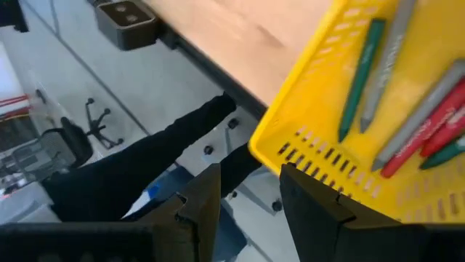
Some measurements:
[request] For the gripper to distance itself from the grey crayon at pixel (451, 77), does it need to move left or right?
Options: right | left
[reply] left
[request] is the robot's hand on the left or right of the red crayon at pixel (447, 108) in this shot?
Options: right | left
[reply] left
